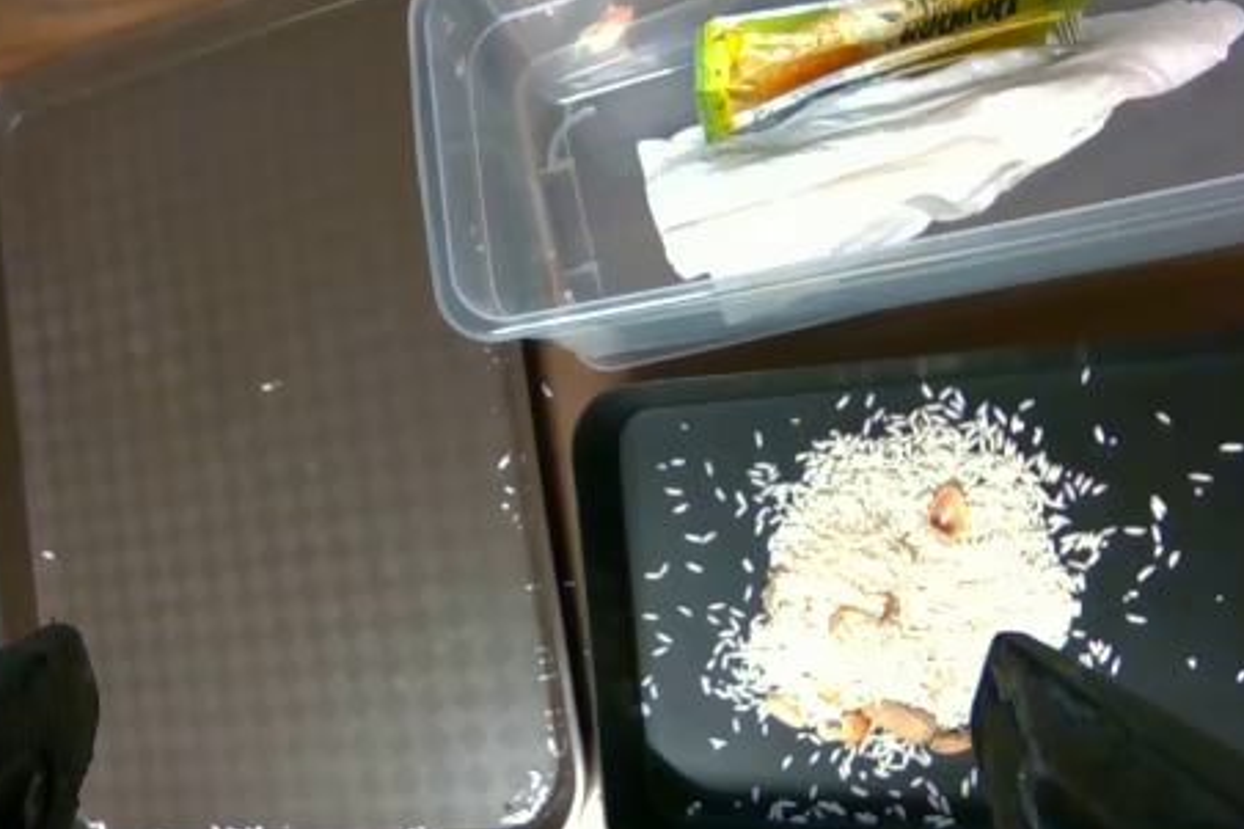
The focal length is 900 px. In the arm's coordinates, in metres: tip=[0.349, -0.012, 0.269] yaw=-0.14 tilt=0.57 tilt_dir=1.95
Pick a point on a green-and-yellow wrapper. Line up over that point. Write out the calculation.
Green-and-yellow wrapper: at (890, 34)
Spot straight below the gripper: (734, 510)
Offset right in the picture ≈ 0.058 m
Offset up in the picture ≈ 0.173 m
Picture right, in the arm's axes = (cos(yaw), sin(yaw)) = (cos(-0.14), sin(-0.14)) = (0.990, -0.140)
Picture up, in the arm's axes = (-sin(yaw), cos(yaw)) = (0.140, 0.990)
Move = offset right · picture right + offset up · picture up = 0.058 · (0.990, -0.140) + 0.173 · (0.140, 0.990) = (0.082, 0.163) m
Goal = tip + move = (0.349, -0.012) + (0.082, 0.163) = (0.431, 0.151) m
Length of the move = √(0.082² + 0.163²) = 0.182 m
Already lined up (within 0.02 m)? 0.182 ≥ 0.02, so no
